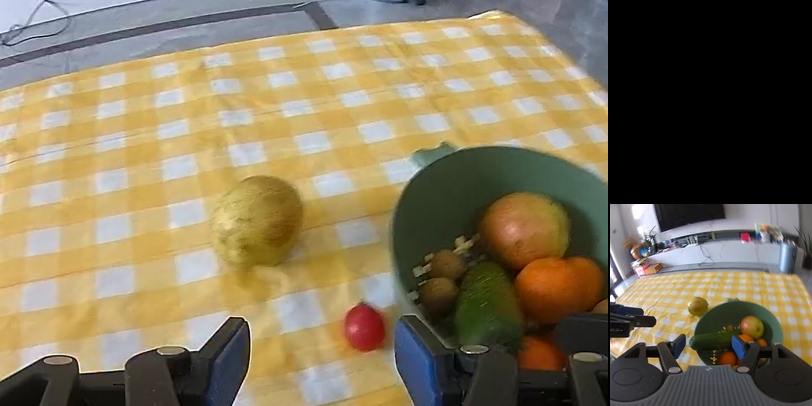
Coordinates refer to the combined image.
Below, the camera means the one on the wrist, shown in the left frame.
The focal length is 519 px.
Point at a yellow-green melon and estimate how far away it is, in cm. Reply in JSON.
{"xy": [258, 221], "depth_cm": 33.3}
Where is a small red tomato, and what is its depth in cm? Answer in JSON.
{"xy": [364, 326], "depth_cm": 31.9}
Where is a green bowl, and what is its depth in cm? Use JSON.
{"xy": [590, 186], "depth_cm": 34.3}
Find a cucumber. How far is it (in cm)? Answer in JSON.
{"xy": [489, 306], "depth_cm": 25.3}
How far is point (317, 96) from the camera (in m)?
0.52
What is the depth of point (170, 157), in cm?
44.9
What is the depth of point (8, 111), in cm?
49.5
